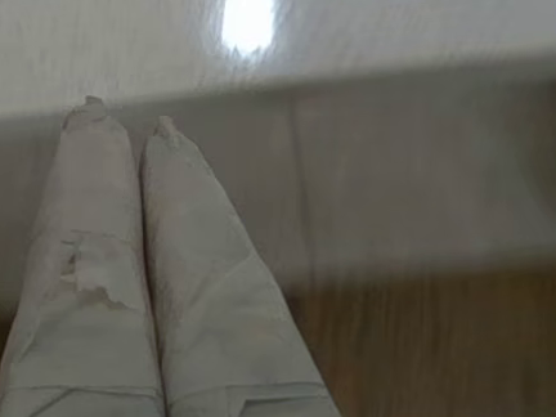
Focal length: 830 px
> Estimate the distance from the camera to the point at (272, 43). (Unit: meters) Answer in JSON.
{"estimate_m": 0.381}
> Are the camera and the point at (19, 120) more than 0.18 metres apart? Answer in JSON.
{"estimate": true}
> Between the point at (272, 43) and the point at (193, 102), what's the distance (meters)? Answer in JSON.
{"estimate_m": 0.044}
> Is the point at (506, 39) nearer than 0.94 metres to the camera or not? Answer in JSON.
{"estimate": true}
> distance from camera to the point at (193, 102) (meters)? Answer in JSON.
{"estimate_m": 0.387}
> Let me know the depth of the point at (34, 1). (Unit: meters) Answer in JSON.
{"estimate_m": 0.375}
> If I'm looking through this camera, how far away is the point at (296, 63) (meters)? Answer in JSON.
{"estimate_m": 0.381}
